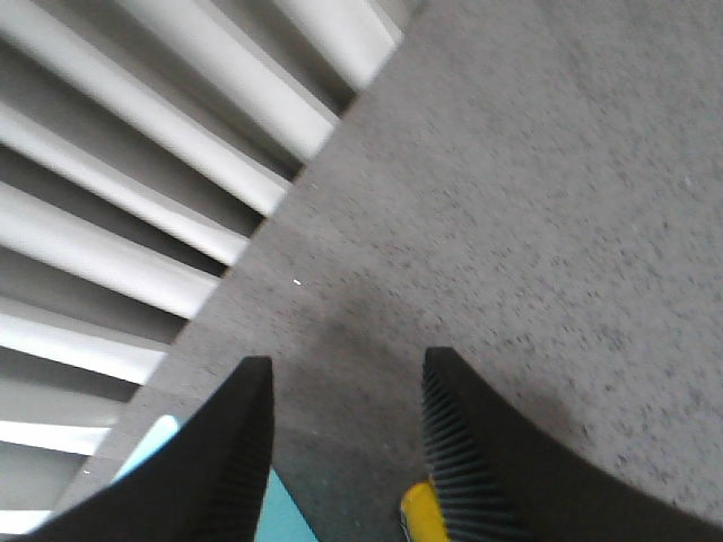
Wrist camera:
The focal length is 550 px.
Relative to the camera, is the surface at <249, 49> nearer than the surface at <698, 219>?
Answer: Nope.
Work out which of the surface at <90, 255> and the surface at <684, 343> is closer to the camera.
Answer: surface at <684, 343>
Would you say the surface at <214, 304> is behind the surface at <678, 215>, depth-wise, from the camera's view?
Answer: Yep.
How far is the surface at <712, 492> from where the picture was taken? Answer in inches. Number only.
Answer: 12.0
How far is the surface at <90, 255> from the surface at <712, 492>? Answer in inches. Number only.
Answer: 20.9
